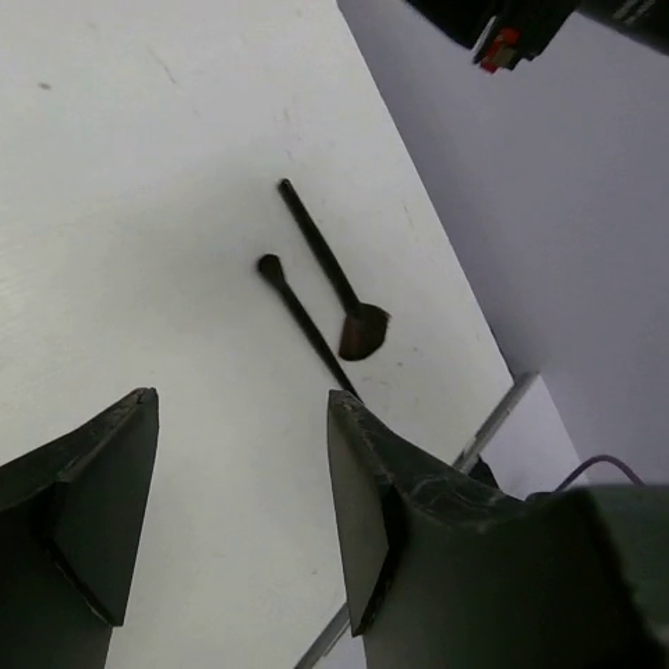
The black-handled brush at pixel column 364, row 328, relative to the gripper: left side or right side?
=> Right.
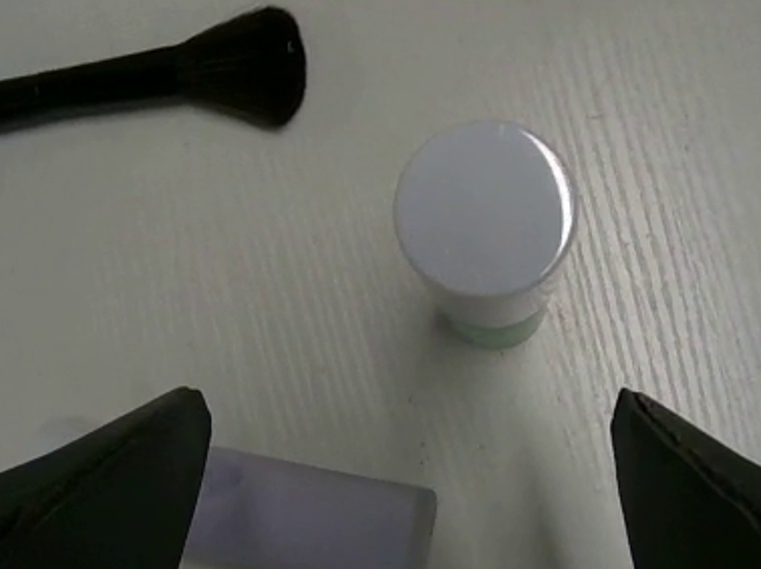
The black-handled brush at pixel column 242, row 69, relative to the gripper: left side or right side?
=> Left.
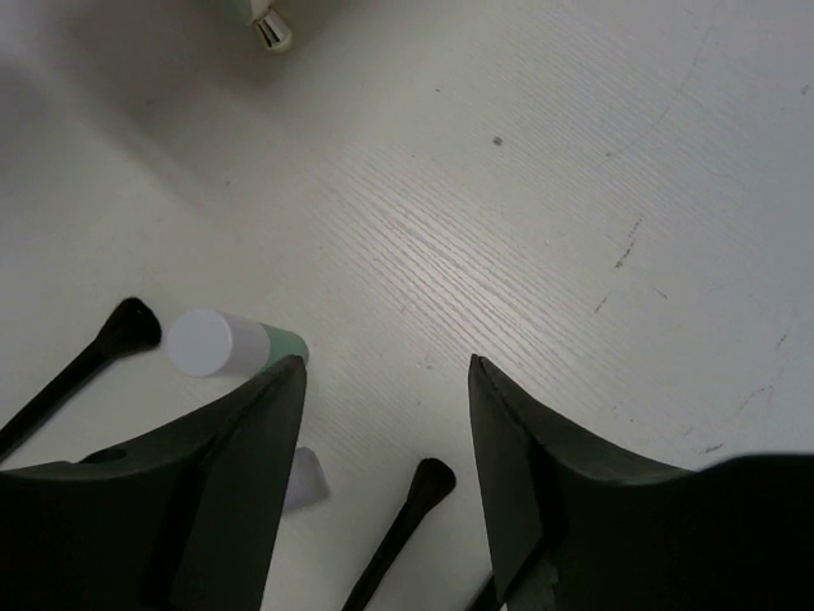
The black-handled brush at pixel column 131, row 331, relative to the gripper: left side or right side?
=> Left.
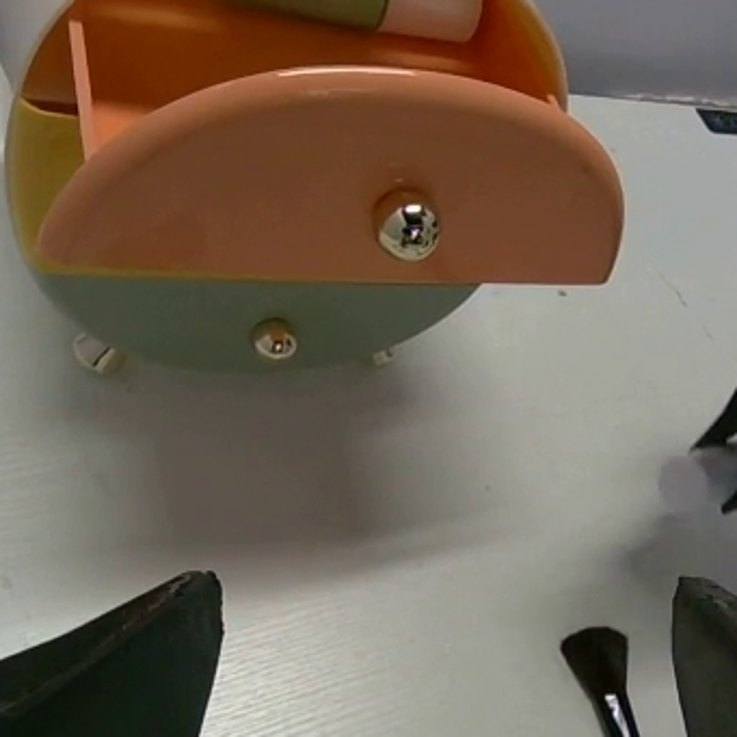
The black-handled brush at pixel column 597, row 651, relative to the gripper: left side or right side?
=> Right.
